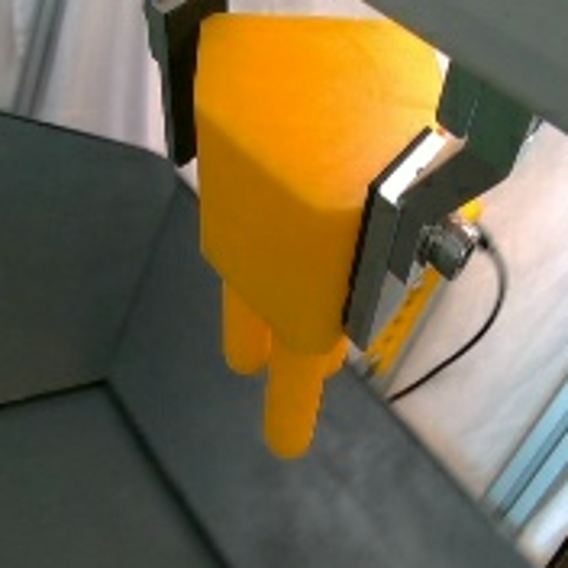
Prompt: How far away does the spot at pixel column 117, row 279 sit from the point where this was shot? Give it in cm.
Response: ~57.1 centimeters

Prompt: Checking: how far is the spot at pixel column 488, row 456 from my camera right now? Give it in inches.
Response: ~22.7 inches

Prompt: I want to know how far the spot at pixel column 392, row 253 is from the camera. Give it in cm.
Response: ~10.1 centimeters

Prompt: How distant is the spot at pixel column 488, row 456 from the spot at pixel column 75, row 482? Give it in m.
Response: ~0.440 meters

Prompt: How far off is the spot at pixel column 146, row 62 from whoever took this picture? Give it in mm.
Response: ~852 millimeters

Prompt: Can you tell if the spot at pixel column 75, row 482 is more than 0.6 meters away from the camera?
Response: no

